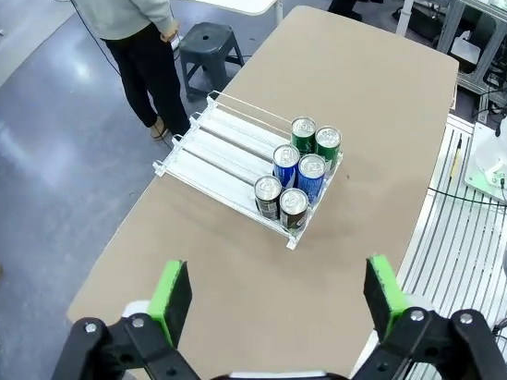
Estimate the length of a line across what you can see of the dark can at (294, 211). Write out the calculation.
Real size ≈ 4.6 cm
Edge pixels: (281, 211), (307, 211)
Size in the image = 307 − 281 = 26 px
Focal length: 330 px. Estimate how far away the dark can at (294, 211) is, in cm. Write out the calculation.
Depth = focal length × real size / size in the image = 330 × 4.6 / 26 = 58.4 cm
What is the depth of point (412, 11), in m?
2.468
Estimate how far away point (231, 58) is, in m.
2.090
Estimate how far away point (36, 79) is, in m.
2.293
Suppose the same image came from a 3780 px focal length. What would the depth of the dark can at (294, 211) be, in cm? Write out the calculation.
Depth = focal length × real size / size in the image = 3780 × 4.6 / 26 = 668.8 cm
